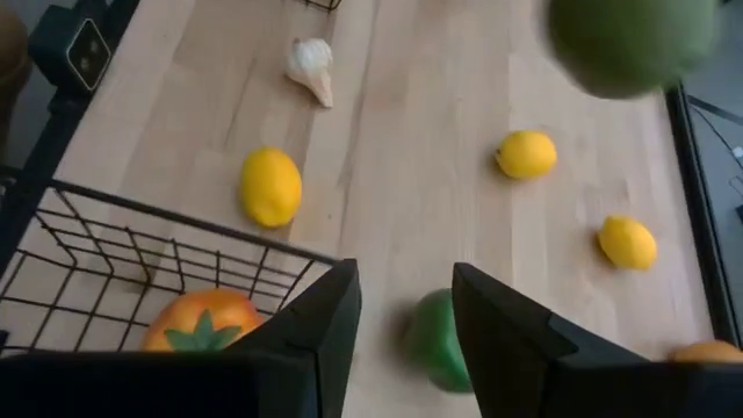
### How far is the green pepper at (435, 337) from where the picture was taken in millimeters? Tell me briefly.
The distance from the camera to the green pepper at (435, 337) is 273mm.

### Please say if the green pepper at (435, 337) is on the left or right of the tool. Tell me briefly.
To reach the green pepper at (435, 337), the hand has to go right.

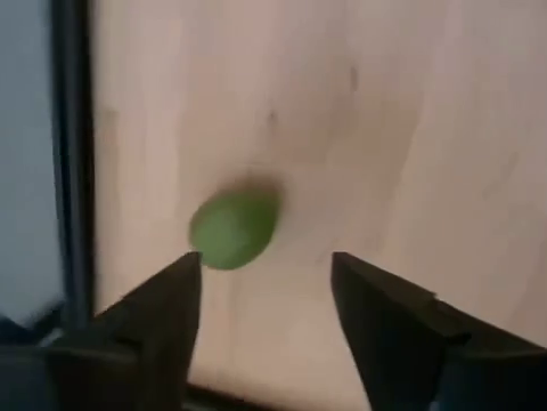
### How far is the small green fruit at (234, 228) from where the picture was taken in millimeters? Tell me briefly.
The distance from the camera to the small green fruit at (234, 228) is 210mm.

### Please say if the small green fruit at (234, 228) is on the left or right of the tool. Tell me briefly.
To reach the small green fruit at (234, 228), the hand has to go left.

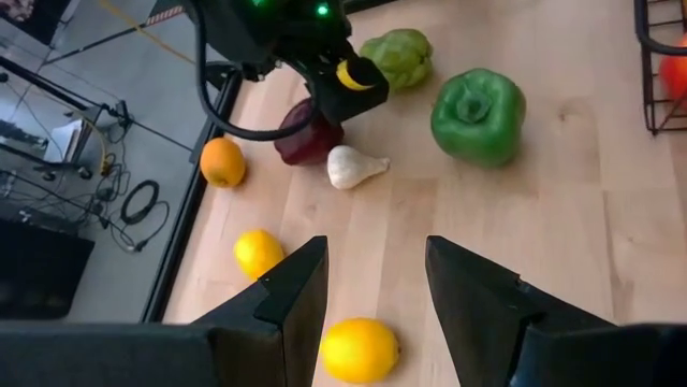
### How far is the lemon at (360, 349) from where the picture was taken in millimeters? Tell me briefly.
The distance from the camera to the lemon at (360, 349) is 284mm.

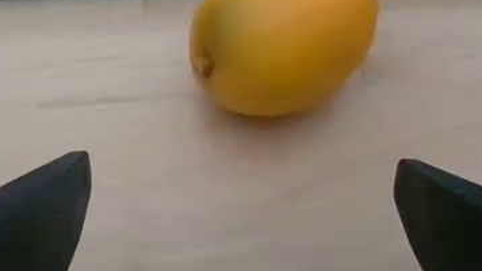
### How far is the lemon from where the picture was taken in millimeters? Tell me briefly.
The distance from the camera to the lemon is 143mm.

